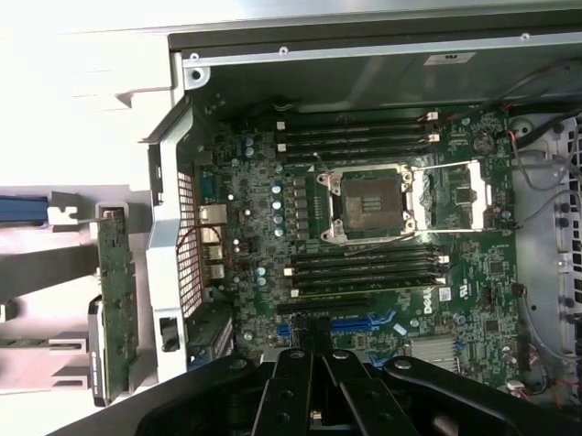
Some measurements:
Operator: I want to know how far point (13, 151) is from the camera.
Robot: around 14.4 in
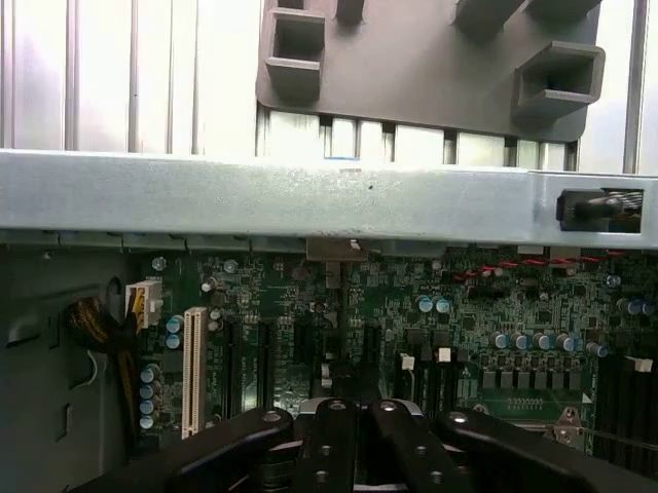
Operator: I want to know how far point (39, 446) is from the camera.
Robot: around 6.5 in
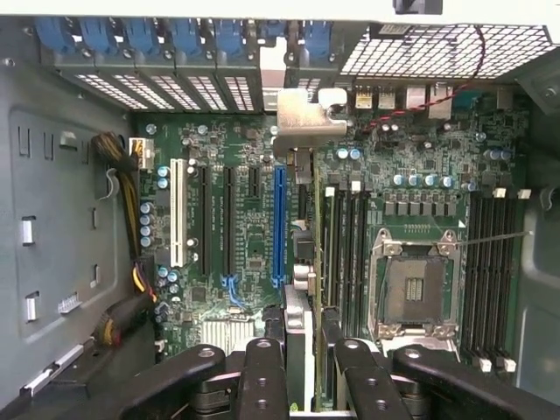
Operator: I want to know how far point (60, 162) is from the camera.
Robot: around 7.5 in
